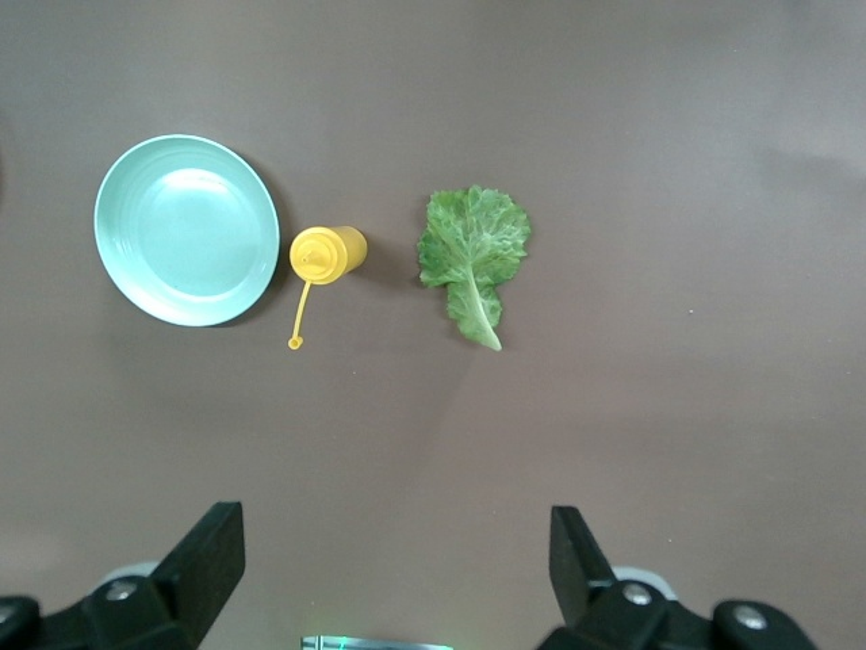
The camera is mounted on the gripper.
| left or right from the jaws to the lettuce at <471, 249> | right |
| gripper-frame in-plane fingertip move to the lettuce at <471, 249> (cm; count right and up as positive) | 5.1, 9.5 |
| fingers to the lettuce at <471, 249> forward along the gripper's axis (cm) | 39.8 |
